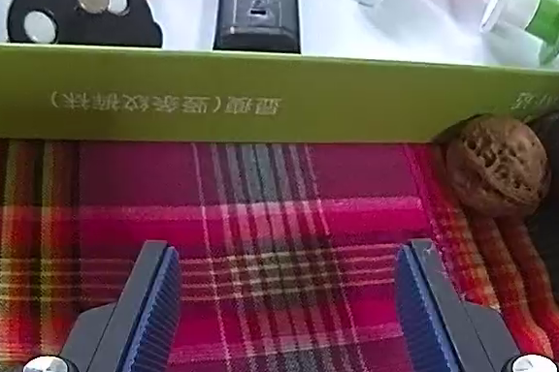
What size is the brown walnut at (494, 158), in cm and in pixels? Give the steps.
Real span ≈ 3.0 cm
Endpoints: (494, 114), (494, 217)
Apparent span = 217 − 114 = 103 px
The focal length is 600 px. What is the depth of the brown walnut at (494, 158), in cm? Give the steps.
Distance from the camera = focal length × real span ÷ apparent span = 600 × 3.0 ÷ 103 = 17.5 cm
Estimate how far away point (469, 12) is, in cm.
23.5
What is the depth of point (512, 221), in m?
0.171
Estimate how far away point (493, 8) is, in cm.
20.9
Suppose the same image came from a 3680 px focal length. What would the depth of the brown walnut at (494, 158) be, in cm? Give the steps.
Distance from the camera = focal length × real span ÷ apparent span = 3680 × 3.0 ÷ 103 = 107.2 cm
